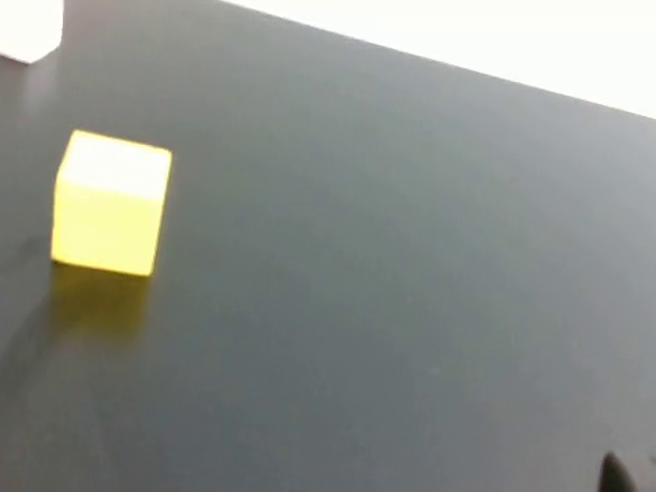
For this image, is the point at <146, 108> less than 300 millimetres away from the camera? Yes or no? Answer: No.
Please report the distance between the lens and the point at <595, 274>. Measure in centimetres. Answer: 39.8 centimetres.
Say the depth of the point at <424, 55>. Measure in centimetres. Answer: 58.2 centimetres.
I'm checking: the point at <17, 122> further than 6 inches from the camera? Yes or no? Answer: Yes.
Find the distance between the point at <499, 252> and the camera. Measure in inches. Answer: 15.3 inches.
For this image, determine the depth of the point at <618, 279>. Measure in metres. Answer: 0.399 metres.
